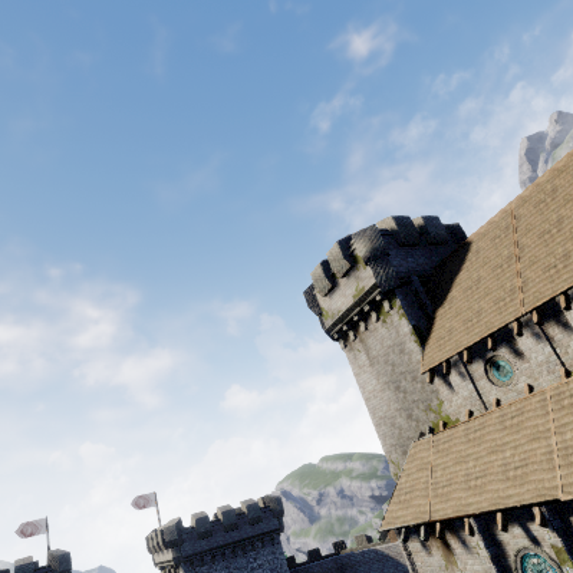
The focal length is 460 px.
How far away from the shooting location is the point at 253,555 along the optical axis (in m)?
41.6

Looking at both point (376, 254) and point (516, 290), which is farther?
point (376, 254)

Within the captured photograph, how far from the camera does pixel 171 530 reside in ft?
128

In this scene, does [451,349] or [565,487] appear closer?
[565,487]

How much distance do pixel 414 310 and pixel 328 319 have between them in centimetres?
613

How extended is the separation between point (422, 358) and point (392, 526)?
787cm

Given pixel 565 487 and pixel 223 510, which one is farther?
pixel 223 510

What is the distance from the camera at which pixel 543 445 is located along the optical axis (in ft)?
52.3

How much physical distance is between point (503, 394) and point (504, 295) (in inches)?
161

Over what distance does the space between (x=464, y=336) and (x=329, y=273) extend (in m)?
9.72

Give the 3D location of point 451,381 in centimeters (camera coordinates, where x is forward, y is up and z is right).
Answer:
(2201, -442, 739)

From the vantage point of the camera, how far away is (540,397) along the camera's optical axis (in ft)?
55.7

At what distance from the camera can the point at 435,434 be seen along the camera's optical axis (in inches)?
832

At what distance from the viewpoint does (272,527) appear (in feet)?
141

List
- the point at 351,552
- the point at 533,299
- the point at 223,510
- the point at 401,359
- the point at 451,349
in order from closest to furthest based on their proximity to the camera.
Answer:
the point at 533,299
the point at 451,349
the point at 401,359
the point at 223,510
the point at 351,552

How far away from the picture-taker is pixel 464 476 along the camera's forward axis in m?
18.4

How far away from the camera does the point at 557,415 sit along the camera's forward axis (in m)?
16.0

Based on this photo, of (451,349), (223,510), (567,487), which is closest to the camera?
(567,487)

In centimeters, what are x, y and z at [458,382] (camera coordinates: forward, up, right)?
(2167, -441, 758)

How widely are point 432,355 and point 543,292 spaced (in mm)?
6159

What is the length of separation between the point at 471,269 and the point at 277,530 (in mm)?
32873

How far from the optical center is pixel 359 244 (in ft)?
84.8

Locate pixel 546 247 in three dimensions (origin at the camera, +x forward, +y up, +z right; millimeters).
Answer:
(19156, 1418, 9821)
